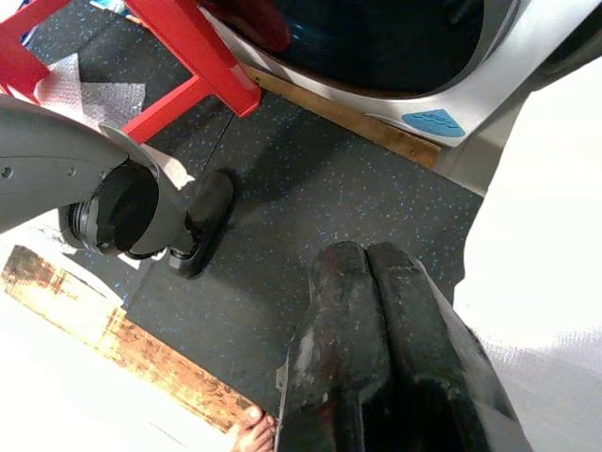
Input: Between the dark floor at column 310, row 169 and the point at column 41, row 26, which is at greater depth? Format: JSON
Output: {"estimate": "point at column 41, row 26"}
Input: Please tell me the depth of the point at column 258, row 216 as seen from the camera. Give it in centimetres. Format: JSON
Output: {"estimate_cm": 68.3}
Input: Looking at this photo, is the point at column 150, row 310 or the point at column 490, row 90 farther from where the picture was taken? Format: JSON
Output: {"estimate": "point at column 150, row 310"}
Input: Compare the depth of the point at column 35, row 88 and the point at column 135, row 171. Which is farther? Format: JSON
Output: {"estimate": "point at column 35, row 88"}
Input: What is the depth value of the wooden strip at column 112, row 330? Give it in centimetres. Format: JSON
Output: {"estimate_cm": 76.8}
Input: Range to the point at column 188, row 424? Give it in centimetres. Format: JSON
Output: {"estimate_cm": 72.8}
